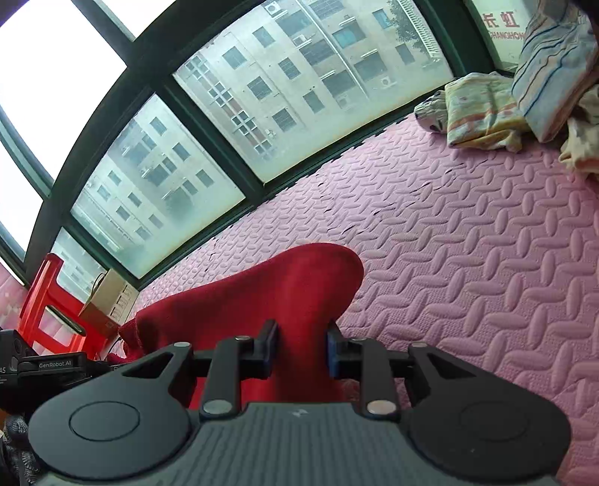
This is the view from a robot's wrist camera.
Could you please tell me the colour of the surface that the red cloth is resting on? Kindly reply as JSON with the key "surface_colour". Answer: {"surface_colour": "pink"}
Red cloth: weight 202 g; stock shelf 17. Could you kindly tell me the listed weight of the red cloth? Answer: 202 g
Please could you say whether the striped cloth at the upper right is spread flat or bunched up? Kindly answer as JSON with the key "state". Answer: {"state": "bunched up"}
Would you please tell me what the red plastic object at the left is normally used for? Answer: Sitting on
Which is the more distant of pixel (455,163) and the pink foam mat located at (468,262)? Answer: pixel (455,163)
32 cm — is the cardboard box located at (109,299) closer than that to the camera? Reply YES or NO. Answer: NO
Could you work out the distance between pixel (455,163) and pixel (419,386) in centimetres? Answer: 34.1
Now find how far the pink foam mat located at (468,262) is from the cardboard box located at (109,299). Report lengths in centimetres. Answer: 96.5
